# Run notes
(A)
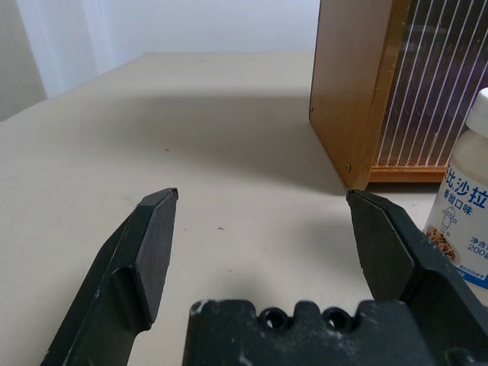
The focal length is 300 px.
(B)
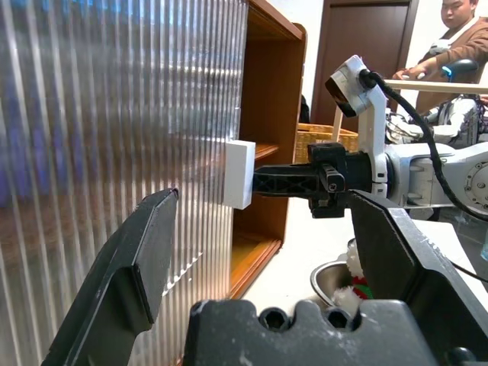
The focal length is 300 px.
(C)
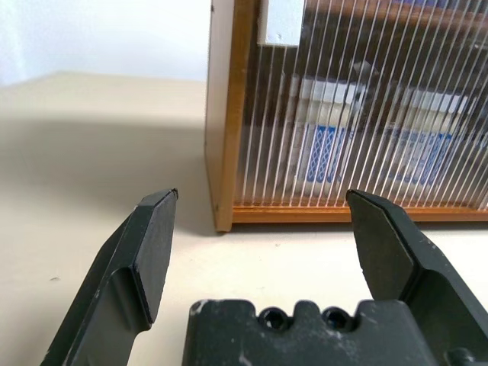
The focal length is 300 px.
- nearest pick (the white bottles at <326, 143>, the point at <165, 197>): point at <165, 197>
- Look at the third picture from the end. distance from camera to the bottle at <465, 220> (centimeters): 14.2
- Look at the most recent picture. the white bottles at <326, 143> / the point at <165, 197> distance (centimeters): 13.2
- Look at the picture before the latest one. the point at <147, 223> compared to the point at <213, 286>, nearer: point at <147, 223>
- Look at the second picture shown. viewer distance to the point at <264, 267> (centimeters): 43.0
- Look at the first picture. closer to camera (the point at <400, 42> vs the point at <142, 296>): point at <142, 296>
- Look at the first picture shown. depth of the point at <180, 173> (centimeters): 25.5
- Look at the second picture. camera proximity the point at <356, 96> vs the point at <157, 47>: point at <157, 47>
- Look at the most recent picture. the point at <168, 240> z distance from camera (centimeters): 9.6
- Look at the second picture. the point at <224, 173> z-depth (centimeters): 24.3
